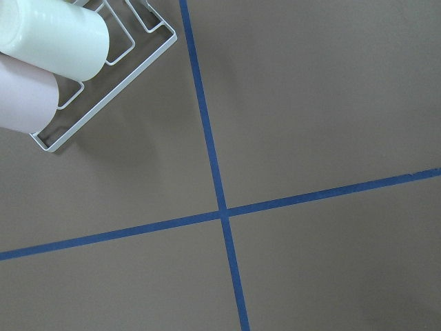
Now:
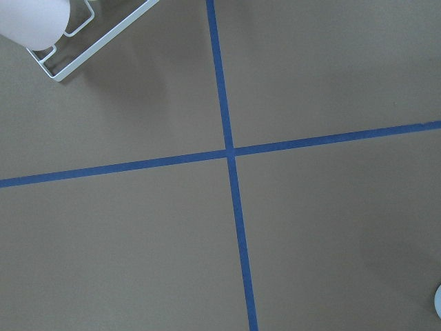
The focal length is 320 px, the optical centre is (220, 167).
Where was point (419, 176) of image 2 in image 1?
[413, 227]
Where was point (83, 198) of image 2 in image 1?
[81, 267]
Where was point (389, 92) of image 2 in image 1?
[376, 144]
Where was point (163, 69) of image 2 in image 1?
[154, 134]
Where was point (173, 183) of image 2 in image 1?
[169, 247]
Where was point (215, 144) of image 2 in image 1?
[208, 206]
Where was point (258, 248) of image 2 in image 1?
[257, 309]
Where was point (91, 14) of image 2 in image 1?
[81, 86]
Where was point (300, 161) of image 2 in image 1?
[294, 218]
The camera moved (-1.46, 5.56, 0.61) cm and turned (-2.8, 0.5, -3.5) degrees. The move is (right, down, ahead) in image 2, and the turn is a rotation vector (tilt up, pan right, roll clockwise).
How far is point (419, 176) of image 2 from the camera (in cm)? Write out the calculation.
Match in image 1: (413, 227)
Lens distortion: small
With the camera's turn undone = (413, 227) rotated by (2.8, -0.5, 3.5) degrees = (404, 222)
Shift in y = 222 - 176 = 46 px
Pixels from centre = 222 - 167 = 55 px
Depth = (focal length · move down - pixels from centre · move ahead) / shift = (320 · 5.56 - 55 · 0.61) / 46 = (1779.2 - 33.55) / 46 = 1745.65 / 46 = 37.9 cm
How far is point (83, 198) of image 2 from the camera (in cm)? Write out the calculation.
Match in image 1: (81, 267)
Lens distortion: small
With the camera's turn undone = (81, 267) rotated by (2.8, -0.5, 3.5) degrees = (74, 242)
Shift in y = 242 - 198 = 44 px
Pixels from centre = 242 - 167 = 75 px
Depth = (focal length · move down - pixels from centre · move ahead) / shift = (320 · 5.56 - 75 · 0.61) / 44 = (1779.2 - 45.75) / 44 = 1733.45 / 44 = 39.4 cm
